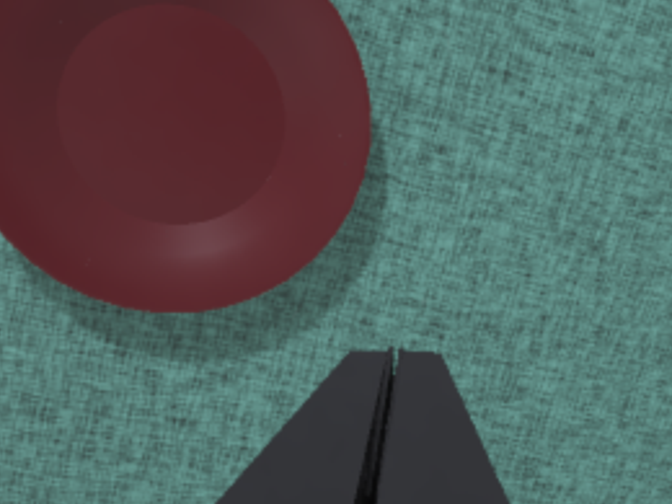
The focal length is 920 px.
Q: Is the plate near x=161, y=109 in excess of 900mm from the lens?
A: no
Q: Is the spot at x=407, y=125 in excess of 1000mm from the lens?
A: no
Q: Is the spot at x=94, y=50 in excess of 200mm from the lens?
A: yes
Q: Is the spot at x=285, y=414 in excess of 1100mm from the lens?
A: no
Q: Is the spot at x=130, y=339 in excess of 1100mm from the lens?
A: no
